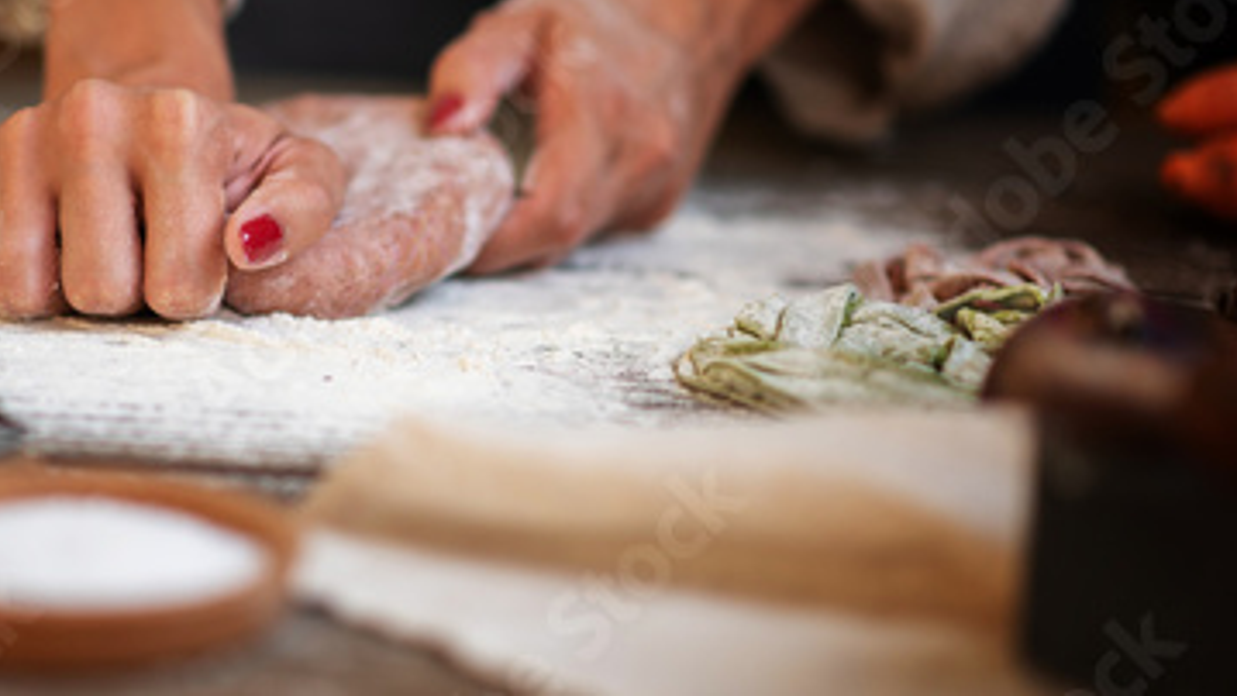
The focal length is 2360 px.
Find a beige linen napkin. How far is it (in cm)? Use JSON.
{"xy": [690, 549], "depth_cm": 67.3}
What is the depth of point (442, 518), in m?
0.691
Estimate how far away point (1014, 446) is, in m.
0.660
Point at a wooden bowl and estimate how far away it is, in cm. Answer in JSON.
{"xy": [43, 621], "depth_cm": 60.5}
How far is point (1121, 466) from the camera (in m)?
0.626
